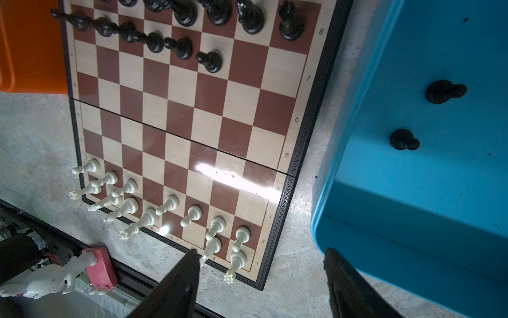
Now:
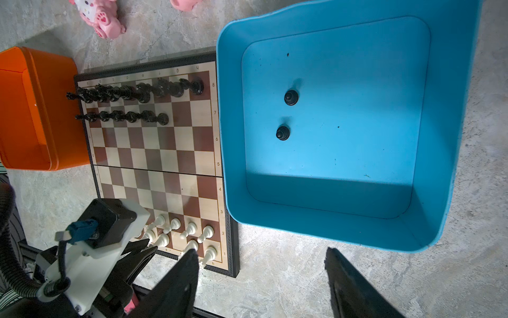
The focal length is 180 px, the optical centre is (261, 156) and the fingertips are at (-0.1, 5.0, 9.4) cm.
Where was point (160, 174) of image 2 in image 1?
[185, 143]
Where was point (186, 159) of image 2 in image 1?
[235, 134]
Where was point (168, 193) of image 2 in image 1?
[192, 172]
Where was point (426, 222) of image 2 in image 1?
out of view
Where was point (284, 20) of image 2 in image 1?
out of view
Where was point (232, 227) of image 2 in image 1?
[278, 237]
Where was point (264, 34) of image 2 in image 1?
out of view
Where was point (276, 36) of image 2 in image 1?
out of view
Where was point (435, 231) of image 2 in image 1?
out of view
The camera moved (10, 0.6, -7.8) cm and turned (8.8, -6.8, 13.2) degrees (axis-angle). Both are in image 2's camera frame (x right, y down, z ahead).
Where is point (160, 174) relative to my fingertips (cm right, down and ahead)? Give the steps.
Match in image 1: (185, 143)
Lens distortion: small
Without the rotation = (185, 143) rotated by (-8.8, 6.8, -13.2) degrees = (211, 185)
Shift in x = 211 - 160 = 51 px
Pixels from centre = 211 - 261 = -50 px
Depth = (focal length * move right - pixels from centre * move ahead) / shift = (180 * 10 - (-50) * (-7.8)) / 51 = (1800 - 390) / 51 = 1410 / 51 = 27.6 cm
Right of the camera ~ -15.6 cm
Down from the camera ~ 2.6 cm
Offset = (right, down, depth) - fingertips = (-15.6, 2.6, 27.6) - (-0.1, 5.0, 9.4) = (-15.5, -2.4, 18.2) cm
Between the fingers? no
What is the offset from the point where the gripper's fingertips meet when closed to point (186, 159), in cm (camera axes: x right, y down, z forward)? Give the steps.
Match in image 1: (235, 134)
Lens distortion: small
Without the rotation = (235, 134) rotated by (-8.8, 6.8, -13.2) degrees = (255, 166)
Shift in x = 255 - 186 = 69 px
Pixels from centre = 255 - 261 = -6 px
Depth = (focal length * move right - pixels from centre * move ahead) / shift = (180 * 10 - (-6) * (-7.8)) / 69 = (1800 - 46.8) / 69 = 1753.2 / 69 = 25.4 cm
Right of the camera = (x - centre x) * depth / focal length = (186 - 261) * 25.4 / 180 = -10.6 cm
Down from the camera = (y - centre y) * depth / focal length = (159 - 156) * 25.4 / 180 = 0.4 cm
Offset = (right, down, depth) - fingertips = (-10.6, 0.4, 25.4) - (-0.1, 5.0, 9.4) = (-10.5, -4.6, 16.0) cm
Between the fingers? no
